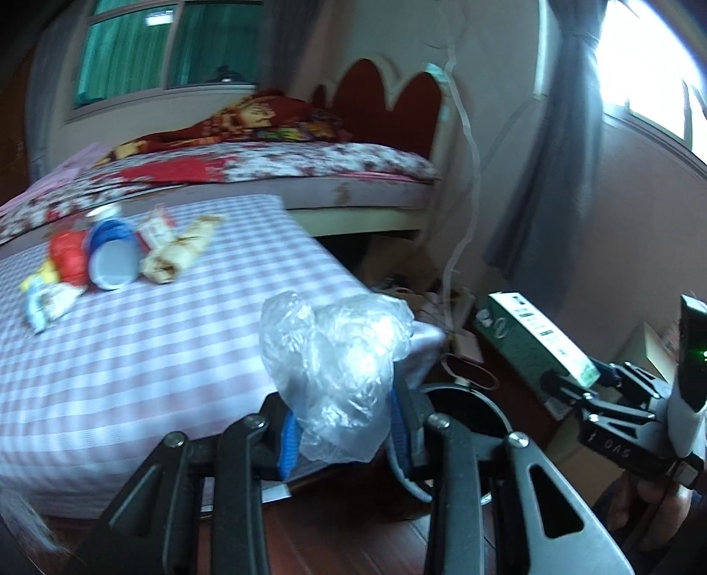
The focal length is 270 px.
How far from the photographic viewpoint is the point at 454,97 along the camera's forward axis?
784 millimetres

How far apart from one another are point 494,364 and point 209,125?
1920 millimetres

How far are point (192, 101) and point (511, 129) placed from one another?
1987 mm

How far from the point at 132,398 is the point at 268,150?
2.649 ft

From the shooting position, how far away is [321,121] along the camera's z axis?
51.73 inches

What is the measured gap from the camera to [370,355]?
0.109 metres

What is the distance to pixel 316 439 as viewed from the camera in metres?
0.093

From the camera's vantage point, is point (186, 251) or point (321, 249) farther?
point (321, 249)

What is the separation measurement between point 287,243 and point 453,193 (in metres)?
0.868

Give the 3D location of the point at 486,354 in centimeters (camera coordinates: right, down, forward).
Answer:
(52.2, 19.2, 89.4)

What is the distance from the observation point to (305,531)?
0.393m

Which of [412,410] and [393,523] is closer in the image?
[412,410]

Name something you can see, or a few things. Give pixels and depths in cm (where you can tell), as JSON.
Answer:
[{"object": "crumpled clear plastic bag", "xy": [336, 354]}, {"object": "grey curtain", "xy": [557, 154]}, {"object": "checked table", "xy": [133, 376], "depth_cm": 16.7}, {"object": "carton", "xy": [535, 341], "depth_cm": 18.2}]

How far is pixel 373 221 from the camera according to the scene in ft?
3.105

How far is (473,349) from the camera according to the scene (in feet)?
2.845

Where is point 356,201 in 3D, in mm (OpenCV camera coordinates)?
(37, -331, 844)

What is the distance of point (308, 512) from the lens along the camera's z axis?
430 mm

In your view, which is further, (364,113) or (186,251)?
(364,113)
